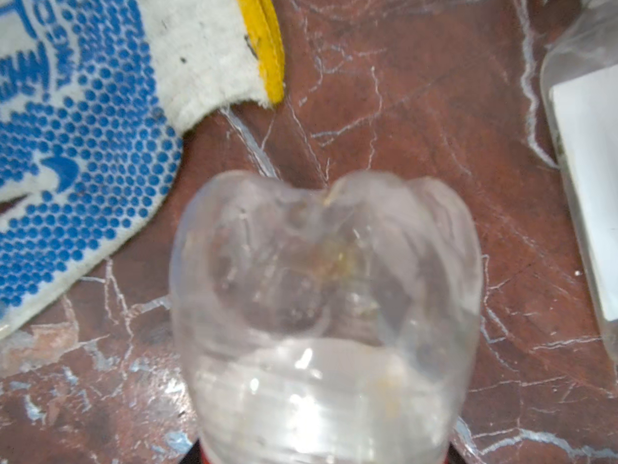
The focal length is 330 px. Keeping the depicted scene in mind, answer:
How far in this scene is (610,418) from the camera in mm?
131

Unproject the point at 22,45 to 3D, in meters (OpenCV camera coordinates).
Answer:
(-0.098, -0.060, 0.122)

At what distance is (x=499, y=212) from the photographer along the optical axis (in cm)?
13.1

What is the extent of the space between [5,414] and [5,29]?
130mm

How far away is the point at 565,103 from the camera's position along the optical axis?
0.120m

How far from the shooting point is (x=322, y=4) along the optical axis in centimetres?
13.1

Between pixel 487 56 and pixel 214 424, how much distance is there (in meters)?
0.150

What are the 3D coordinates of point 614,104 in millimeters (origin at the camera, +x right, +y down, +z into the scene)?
(95, -37, 102)

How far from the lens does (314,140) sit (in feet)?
0.428

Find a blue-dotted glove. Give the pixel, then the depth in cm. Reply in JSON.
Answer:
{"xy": [2, 129], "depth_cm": 12.2}

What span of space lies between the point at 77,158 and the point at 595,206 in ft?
0.616

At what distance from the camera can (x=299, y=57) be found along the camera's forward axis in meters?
0.131

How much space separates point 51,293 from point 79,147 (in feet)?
0.166

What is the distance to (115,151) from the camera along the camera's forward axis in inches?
4.79

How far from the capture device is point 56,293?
12.5 cm

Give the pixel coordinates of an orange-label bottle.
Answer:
(325, 319)
